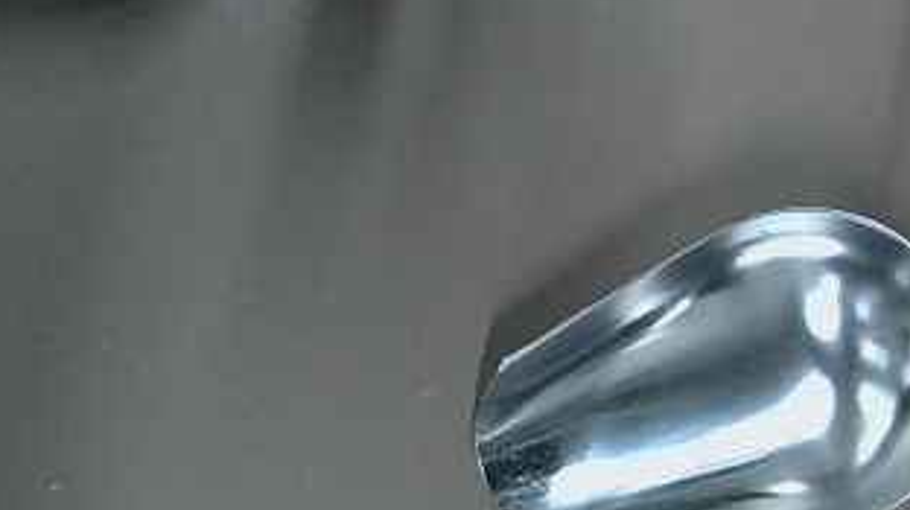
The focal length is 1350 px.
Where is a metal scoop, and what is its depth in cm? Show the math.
Pixel: (765, 389)
Edge pixels: (828, 210), (892, 509)
Size in the image = √((892 − 828)² + (509 − 210)²) = 306 px
Actual size ≈ 9.3 cm
Depth = focal length × actual size ÷ size in the image = 1350 × 9.3 ÷ 306 = 41.0 cm
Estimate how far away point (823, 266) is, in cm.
41.4
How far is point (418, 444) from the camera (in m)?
0.417
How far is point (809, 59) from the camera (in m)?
0.452
